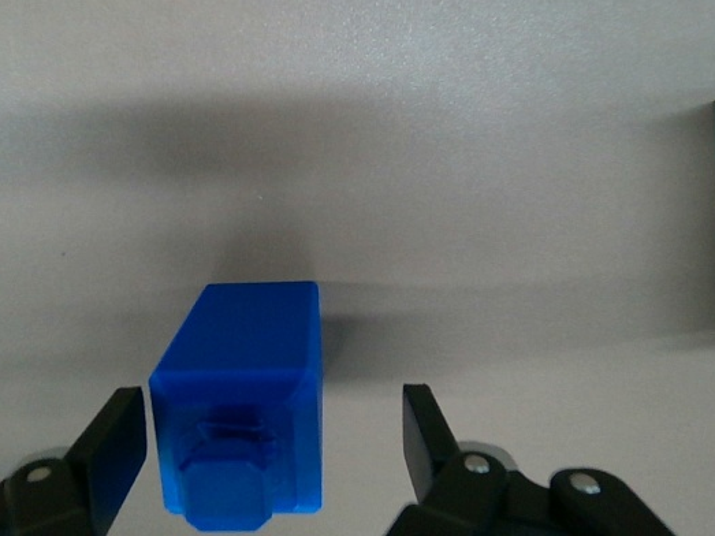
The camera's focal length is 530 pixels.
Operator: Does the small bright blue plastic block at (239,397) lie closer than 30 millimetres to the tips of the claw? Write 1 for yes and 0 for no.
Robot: 1
